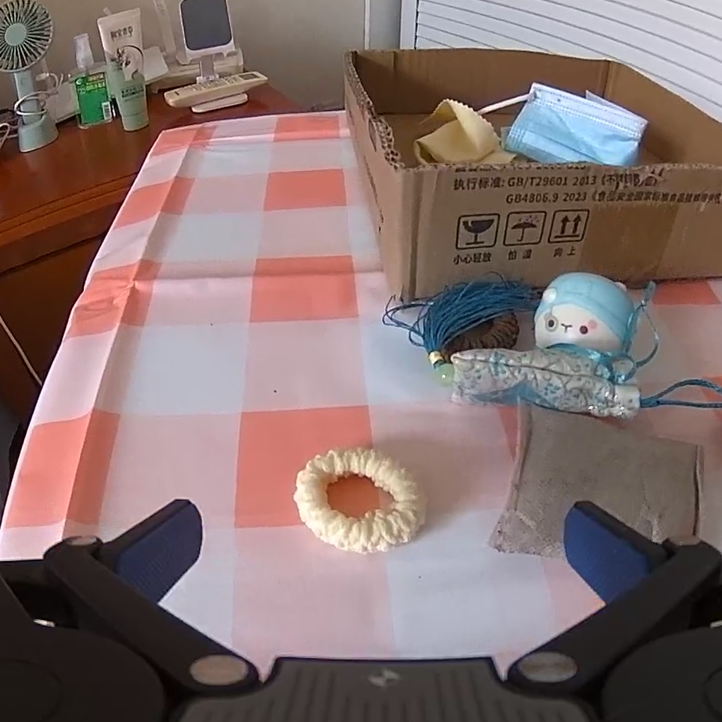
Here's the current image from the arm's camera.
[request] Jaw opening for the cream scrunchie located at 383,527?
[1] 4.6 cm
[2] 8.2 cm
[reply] 1
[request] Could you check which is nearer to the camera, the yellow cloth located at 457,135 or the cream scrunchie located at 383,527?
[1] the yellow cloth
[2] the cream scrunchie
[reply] 2
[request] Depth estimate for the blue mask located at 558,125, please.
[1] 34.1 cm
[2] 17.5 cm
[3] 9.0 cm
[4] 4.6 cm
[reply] 1
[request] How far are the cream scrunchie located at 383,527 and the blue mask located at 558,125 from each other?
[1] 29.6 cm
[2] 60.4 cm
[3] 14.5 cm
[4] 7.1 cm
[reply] 1
